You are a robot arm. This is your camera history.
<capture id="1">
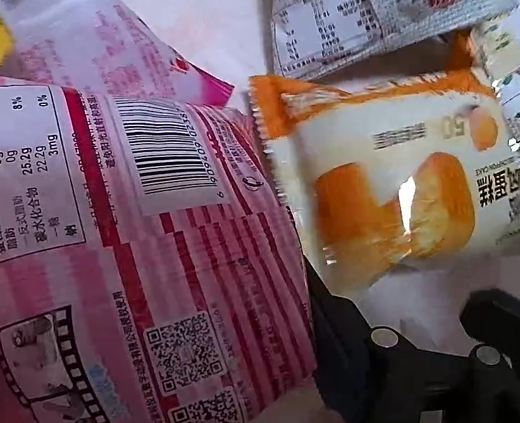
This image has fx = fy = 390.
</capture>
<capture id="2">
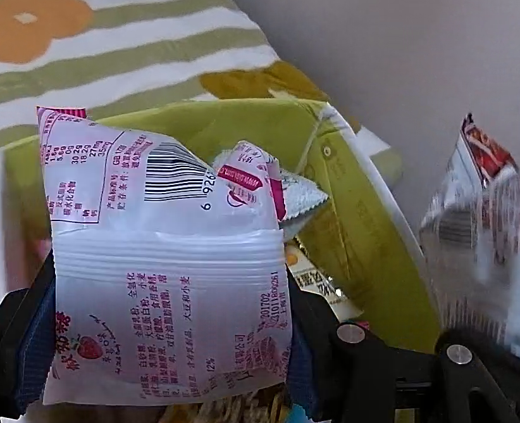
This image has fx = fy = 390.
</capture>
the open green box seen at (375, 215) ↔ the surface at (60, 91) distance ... 59.3 centimeters
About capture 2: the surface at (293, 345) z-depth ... 9.6 centimeters
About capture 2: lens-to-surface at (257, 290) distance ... 9.9 centimeters
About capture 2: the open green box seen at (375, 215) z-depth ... 29.3 centimeters
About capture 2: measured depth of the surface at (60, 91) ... 61.2 centimeters
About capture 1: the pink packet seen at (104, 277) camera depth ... 7.2 centimeters
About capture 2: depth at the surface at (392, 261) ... 28.4 centimeters
